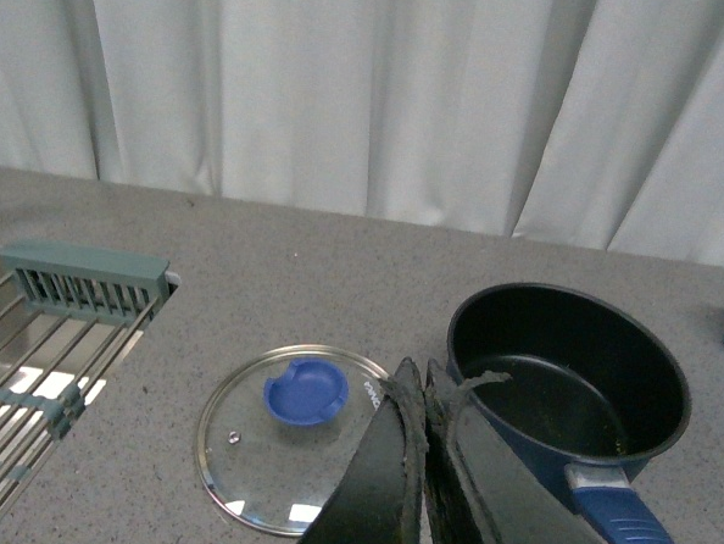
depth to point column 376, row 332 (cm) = 48.1
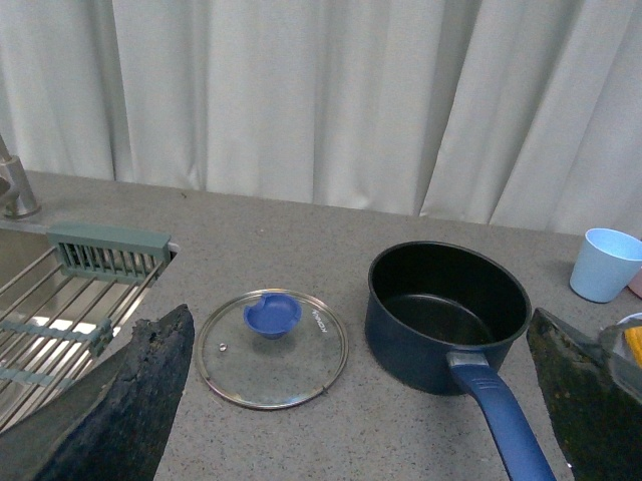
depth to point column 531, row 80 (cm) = 59.6
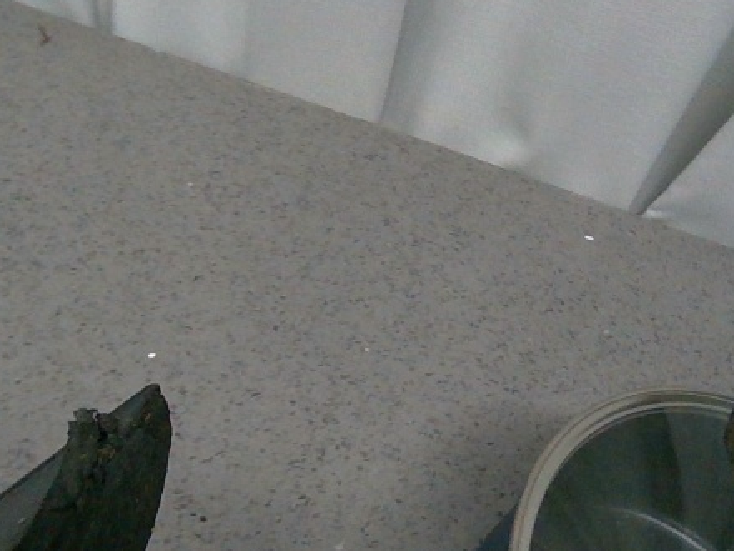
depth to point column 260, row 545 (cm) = 25.7
